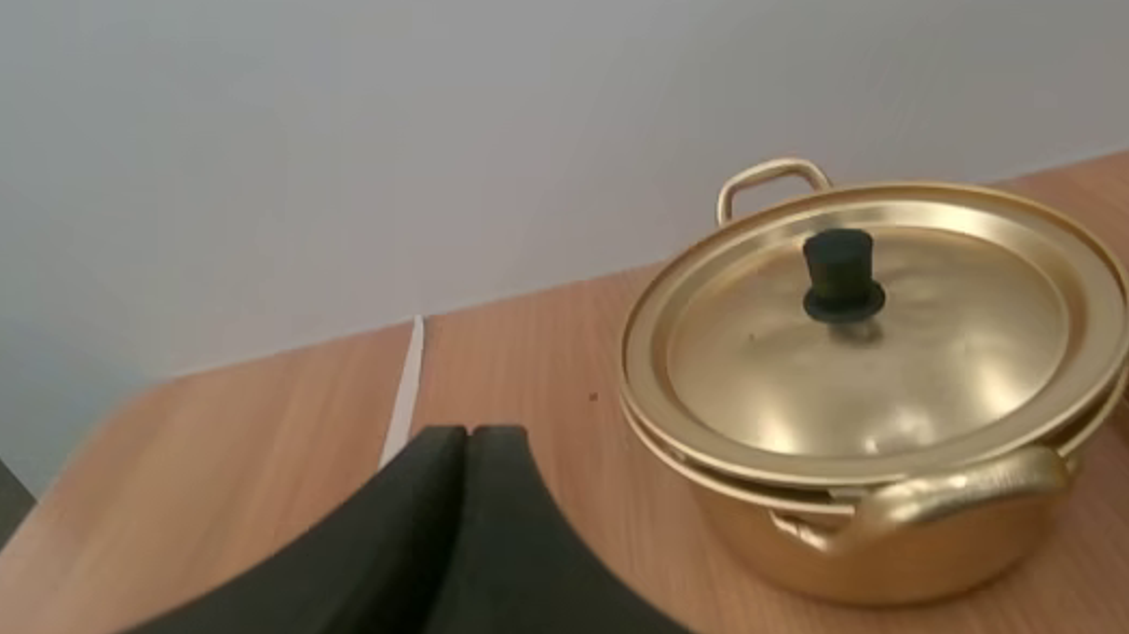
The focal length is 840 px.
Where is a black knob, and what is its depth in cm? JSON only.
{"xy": [845, 296], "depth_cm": 28.7}
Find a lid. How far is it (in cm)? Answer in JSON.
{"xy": [860, 335], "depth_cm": 28.0}
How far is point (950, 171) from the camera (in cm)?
48.9
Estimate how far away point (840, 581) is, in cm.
26.7
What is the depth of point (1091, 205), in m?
0.444
